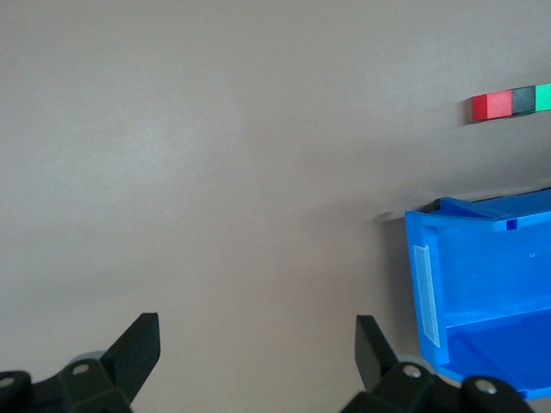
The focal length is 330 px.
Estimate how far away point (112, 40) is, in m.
0.477
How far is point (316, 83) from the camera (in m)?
0.489
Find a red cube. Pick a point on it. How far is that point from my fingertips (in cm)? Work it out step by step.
Where the fingertips would meet: pixel (257, 336), depth ~ 16.4 cm
Red cube: pixel (494, 105), depth ~ 46.9 cm
Forward = object depth - fingertip depth = 46.9 - 16.4 = 30.5 cm
Right of the fingertips ~ 31.8 cm
Down from the fingertips ~ -21.1 cm
Straight-line distance = sqrt(forward**2 + right**2 + down**2) = sqrt(30.5**2 + 31.8**2 + (-21.1)**2) = 48.9 cm
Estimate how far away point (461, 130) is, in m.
0.502
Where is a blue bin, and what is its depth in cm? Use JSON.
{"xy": [480, 254], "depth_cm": 53.8}
